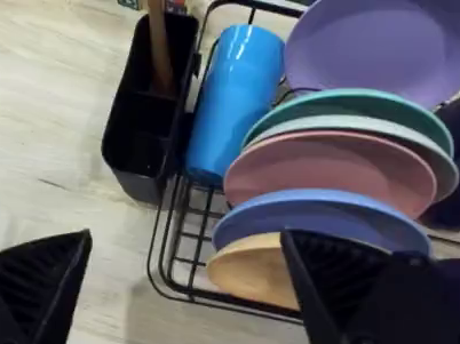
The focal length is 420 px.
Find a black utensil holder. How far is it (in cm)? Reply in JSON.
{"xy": [143, 144], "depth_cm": 45.2}
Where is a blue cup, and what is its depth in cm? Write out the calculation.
Position in the image: (245, 72)
Edge pixels: (208, 184), (259, 29)
Apparent size = √((259 − 208)² + (184 − 29)²) = 163 px
True size ≈ 15.8 cm
Distance = focal length × true size ÷ apparent size = 420 × 15.8 ÷ 163 = 40.7 cm
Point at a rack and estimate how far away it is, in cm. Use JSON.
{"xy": [193, 205], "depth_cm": 45.3}
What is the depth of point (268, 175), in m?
0.39
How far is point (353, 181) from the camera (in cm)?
37.3
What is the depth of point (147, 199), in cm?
41.5
